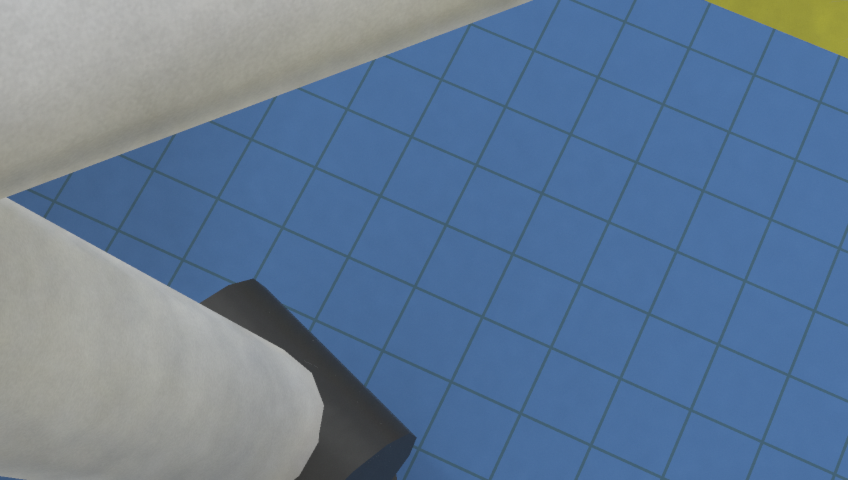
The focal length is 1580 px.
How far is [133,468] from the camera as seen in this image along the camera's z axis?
1.273ft

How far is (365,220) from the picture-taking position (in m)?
0.754

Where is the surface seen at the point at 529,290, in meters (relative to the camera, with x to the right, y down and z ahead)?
(0.050, 0.024, 0.743)

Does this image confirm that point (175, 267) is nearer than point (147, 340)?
No

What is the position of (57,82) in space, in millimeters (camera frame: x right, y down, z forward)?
(-49, -21, 212)

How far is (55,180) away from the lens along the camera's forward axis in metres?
0.760

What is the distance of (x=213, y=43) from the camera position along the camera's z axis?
22.8 cm

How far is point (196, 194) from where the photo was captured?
758 mm

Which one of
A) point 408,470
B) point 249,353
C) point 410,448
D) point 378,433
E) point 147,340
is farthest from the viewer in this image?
point 408,470

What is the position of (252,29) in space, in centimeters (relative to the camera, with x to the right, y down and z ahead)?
(-2.5, -3.1, 23.2)

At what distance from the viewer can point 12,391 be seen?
11.70 inches

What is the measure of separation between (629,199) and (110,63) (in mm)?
562

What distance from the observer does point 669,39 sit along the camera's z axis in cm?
79.4

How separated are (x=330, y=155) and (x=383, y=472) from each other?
239 millimetres

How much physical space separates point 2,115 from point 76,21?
16 mm

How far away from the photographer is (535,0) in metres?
0.801

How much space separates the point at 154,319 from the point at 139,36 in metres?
0.158

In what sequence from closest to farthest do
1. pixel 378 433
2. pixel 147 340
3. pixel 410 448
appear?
pixel 147 340
pixel 378 433
pixel 410 448

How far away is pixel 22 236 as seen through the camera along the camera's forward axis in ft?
0.986

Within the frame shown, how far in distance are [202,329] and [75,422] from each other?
0.272 feet

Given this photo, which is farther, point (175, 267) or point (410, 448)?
point (175, 267)

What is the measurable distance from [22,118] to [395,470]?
1.257ft

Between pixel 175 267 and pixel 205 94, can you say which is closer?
pixel 205 94
